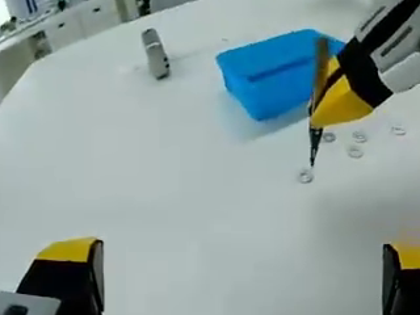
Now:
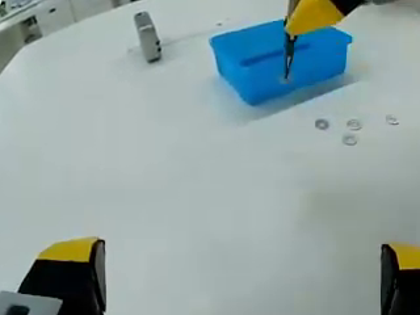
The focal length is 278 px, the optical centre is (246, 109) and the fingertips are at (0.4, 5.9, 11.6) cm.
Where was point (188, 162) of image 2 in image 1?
[196, 178]
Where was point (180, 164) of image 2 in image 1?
[189, 180]
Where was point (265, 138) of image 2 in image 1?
[273, 153]
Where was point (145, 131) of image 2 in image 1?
[154, 148]
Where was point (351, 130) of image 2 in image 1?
[356, 142]
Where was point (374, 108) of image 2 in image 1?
[381, 121]
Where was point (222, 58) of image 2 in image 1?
[229, 74]
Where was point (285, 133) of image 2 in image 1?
[292, 148]
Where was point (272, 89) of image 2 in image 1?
[279, 105]
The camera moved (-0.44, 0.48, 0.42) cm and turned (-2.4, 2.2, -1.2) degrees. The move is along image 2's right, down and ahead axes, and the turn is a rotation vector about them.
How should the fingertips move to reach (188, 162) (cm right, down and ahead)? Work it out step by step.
Match in image 1: (196, 178)
Lens distortion: small
Corrected for the turn = (196, 178) rotated by (2.4, -2.2, 1.2) degrees = (184, 165)
Shift in x = 184 - 188 = -4 px, too small to triangulate
Depth by eye ~ 27.3 cm
Right of the camera ~ -5.9 cm
Down from the camera ~ 5.3 cm
From the fingertips = (right, down, depth) - fingertips = (-5.9, 5.3, 27.3) - (0.4, 5.9, 11.6) = (-6.3, -0.6, 15.7) cm
Between the fingers? no
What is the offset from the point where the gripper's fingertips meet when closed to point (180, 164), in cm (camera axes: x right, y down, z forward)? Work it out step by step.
Match in image 1: (189, 180)
Lens distortion: small
Corrected for the turn = (189, 180) rotated by (2.4, -2.2, 1.2) degrees = (177, 167)
Shift in x = 177 - 180 = -3 px, too small to triangulate
Depth by eye ~ 27.1 cm
Right of the camera ~ -6.6 cm
Down from the camera ~ 5.6 cm
From the fingertips = (right, down, depth) - fingertips = (-6.6, 5.6, 27.1) - (0.4, 5.9, 11.6) = (-7.0, -0.3, 15.5) cm
Between the fingers? no
